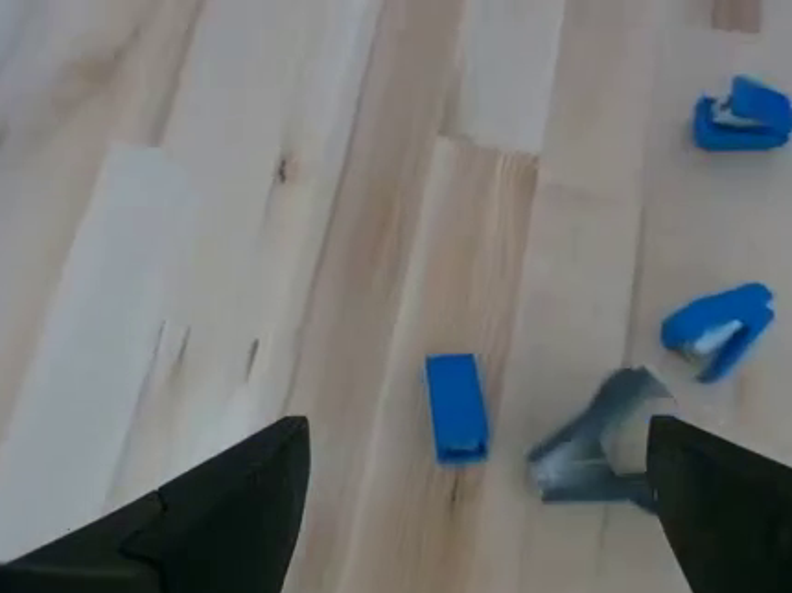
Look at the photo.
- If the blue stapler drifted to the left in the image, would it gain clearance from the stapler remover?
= yes
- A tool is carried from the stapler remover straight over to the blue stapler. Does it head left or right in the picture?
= left
